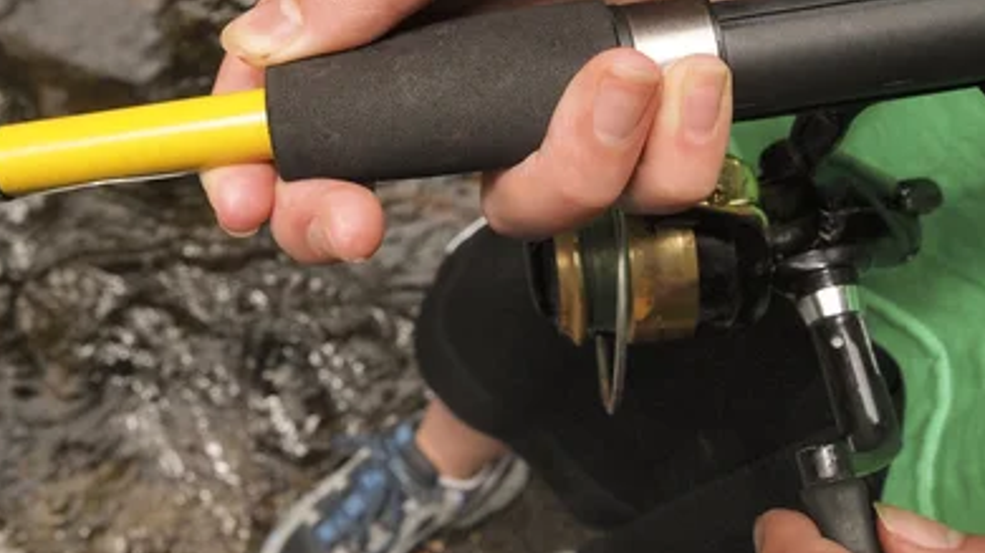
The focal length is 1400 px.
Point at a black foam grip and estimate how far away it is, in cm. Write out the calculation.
Position in the image: (433, 94)
Edge pixels: (274, 142), (617, 41)
Size in the image = sqrt((617 - 274)^2 + (142 - 41)^2) = 358 px
Real size: about 7.6 cm
Distance from the camera = focal length * real size / size in the image = 1400 * 7.6 / 358 = 29.7 cm
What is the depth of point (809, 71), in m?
0.286
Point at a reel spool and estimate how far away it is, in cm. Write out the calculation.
Position in the image: (657, 276)
Edge pixels: (549, 316), (766, 231)
Size in the image = sqrt((766 - 549)^2 + (316 - 231)^2) = 233 px
Real size: about 5.5 cm
Distance from the camera = focal length * real size / size in the image = 1400 * 5.5 / 233 = 33.0 cm
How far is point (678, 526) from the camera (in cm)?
40.4
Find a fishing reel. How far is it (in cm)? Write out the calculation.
Position in the image: (741, 281)
Edge pixels: (604, 215), (897, 417)
Size in the image = sqrt((897 - 604)^2 + (417 - 215)^2) = 356 px
Real size: about 8.4 cm
Distance from the camera = focal length * real size / size in the image = 1400 * 8.4 / 356 = 33.0 cm
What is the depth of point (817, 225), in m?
0.344
